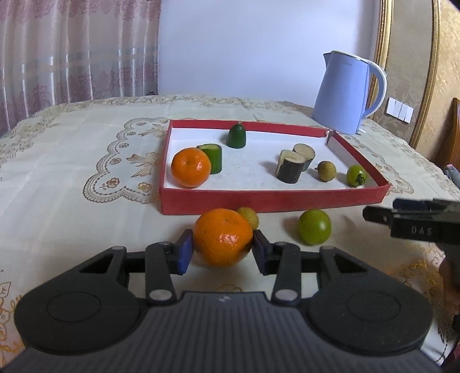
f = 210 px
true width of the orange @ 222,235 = 3.7 cm
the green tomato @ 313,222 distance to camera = 18.3 cm
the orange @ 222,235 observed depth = 12.7 cm
